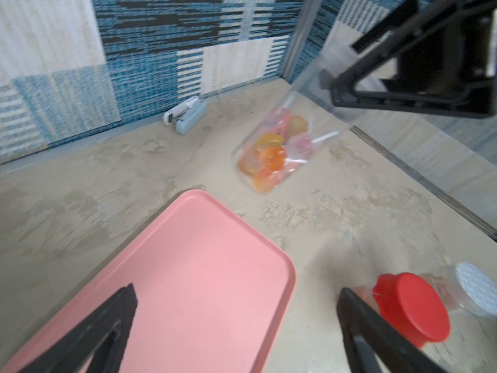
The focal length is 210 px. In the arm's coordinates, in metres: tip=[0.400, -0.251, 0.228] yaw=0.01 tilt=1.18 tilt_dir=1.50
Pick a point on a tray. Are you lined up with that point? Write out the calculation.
Tray: pixel (194, 258)
Where the gripper would land, going straight down: (202, 341)
Error right in the picture ≈ -0.022 m
Error up in the picture ≈ 0.091 m
Picture right, in the arm's axes = (cos(yaw), sin(yaw)) = (cos(0.01), sin(0.01)) = (1.000, 0.010)
Picture up, in the arm's axes = (-sin(yaw), cos(yaw)) = (-0.010, 1.000)
Move = error right * picture right + error up * picture up = -0.022 * (1.000, 0.010) + 0.091 * (-0.010, 1.000) = (-0.023, 0.091) m
Target = tip + move = (0.400, -0.251) + (-0.023, 0.091) = (0.377, -0.160) m
Length of the move = sqrt((-0.023)^2 + 0.091^2) = 0.094 m
Lined up (within 0.02 m)? 0.094 >= 0.02, so no
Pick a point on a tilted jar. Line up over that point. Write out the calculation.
Tilted jar: pixel (290, 142)
Where the gripper would land, going straight down: (202, 341)
Error right in the picture ≈ 0.047 m
Error up in the picture ≈ 0.116 m
Picture right, in the arm's axes = (cos(yaw), sin(yaw)) = (cos(0.01), sin(0.01)) = (1.000, 0.010)
Picture up, in the arm's axes = (-sin(yaw), cos(yaw)) = (-0.010, 1.000)
Move = error right * picture right + error up * picture up = 0.047 * (1.000, 0.010) + 0.116 * (-0.010, 1.000) = (0.046, 0.116) m
Target = tip + move = (0.400, -0.251) + (0.046, 0.116) = (0.446, -0.135) m
Length of the move = sqrt(0.046^2 + 0.116^2) = 0.125 m
Lined up before moving (within 0.02 m)? 0.125 >= 0.02, so no
